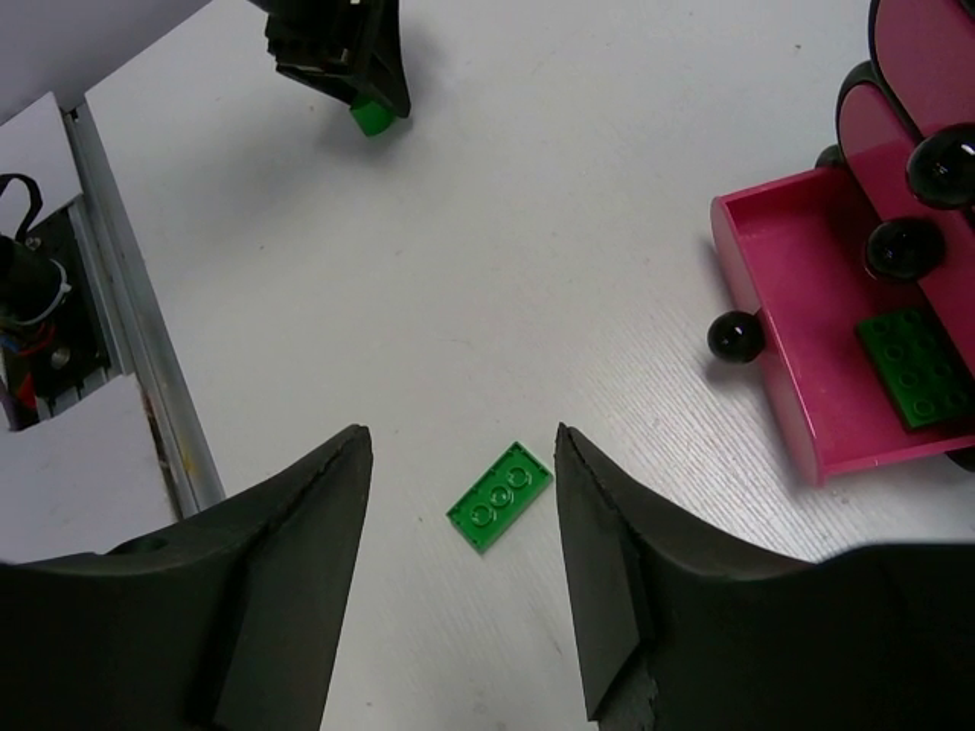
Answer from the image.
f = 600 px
> In the picture, is moving to the black knob @ (736, 338) from the centre a move away from or towards the left edge?
away from
> When the round knob @ (942, 160) is pulled away from the black knob @ (736, 338), which side of the round knob @ (942, 160) goes first, right or left?
right
> Would panning the wrist camera slightly left bring the round knob @ (942, 160) nearer the image centre?
no
